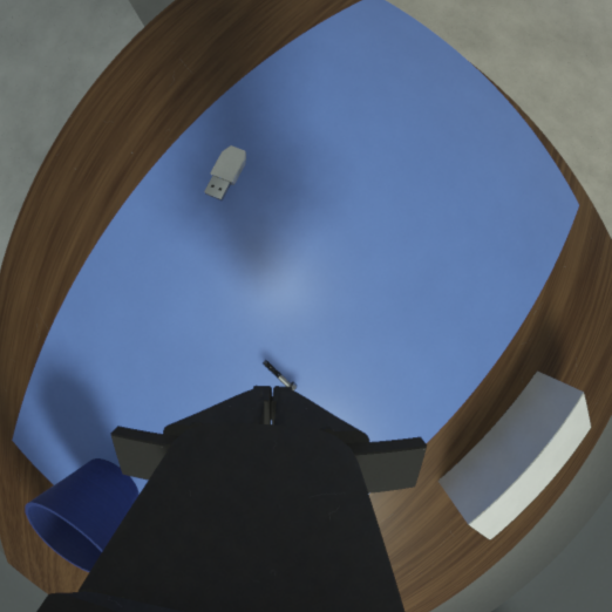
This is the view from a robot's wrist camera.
Q: up or down in the picture so the gripper points at the cup
A: Down
Q: Test item: indicate whether the block is located left or right of the gripper.
A: Right
Q: How much should the hand move in the plane perpendicular to the gripper's axis to point right at the USB stick (cm)?
A: Left 3.1 centimetres, then up 11.5 centimetres
Q: fingertips—the bolt distance (cm)?
A: About 5.2 centimetres
Q: Question for the scene: gripper goes 8 centimetres ahead in its facing direction — is the USB stick still beyond it? (Y/N)
A: N
Q: Does the hand have to go higher or lower in its camera image to point at the surface at (353, 149)?
A: Up
Q: Out of the surface at (142, 157) and the surface at (66, 203), which is closer to the end effector?
A: The surface at (142, 157)
